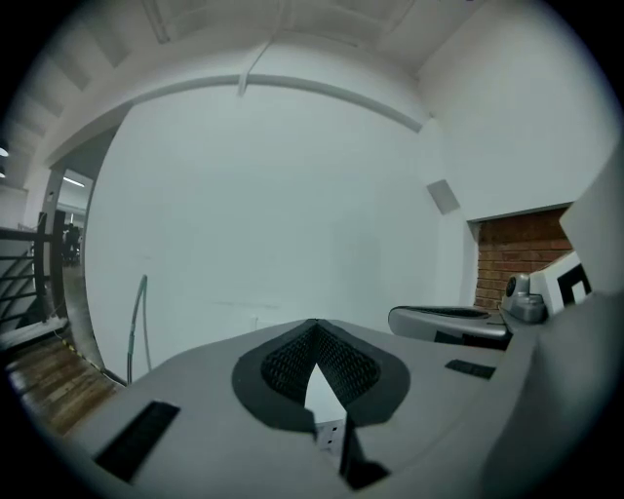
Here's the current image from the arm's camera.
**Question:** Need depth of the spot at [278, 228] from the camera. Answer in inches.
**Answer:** 23.1 in

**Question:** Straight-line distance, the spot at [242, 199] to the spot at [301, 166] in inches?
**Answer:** 11.8 in

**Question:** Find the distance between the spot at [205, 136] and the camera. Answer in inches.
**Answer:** 20.6 in

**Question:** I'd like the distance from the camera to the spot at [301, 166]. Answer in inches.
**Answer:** 24.2 in

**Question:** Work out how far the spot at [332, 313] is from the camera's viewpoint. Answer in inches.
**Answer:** 24.3 in

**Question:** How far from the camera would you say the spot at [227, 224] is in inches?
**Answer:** 21.6 in

